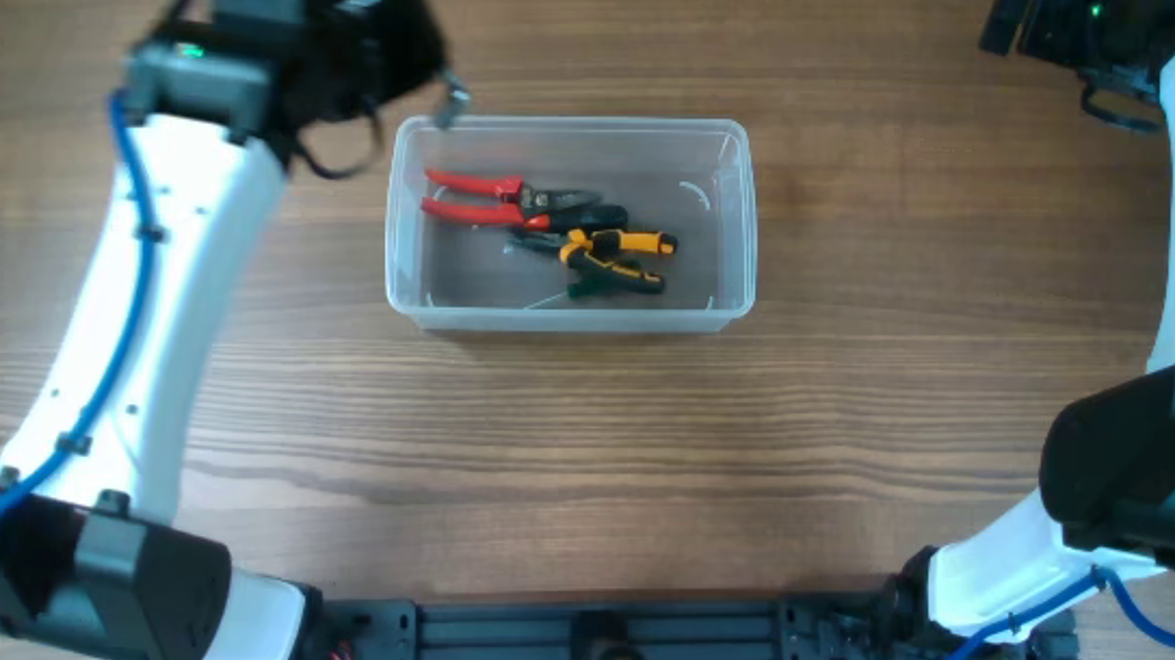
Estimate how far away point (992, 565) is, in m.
0.611
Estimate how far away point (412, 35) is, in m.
0.619
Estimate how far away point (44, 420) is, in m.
0.409
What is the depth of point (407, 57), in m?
0.625
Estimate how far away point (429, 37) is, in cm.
61.5
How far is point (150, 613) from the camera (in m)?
0.403
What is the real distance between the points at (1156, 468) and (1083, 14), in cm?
33.6
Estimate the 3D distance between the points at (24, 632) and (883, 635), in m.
0.573
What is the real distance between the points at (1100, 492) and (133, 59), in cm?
50.7
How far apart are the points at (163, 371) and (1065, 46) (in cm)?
60.1
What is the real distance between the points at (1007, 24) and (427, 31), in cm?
40.6
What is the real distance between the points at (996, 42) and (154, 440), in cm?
60.3
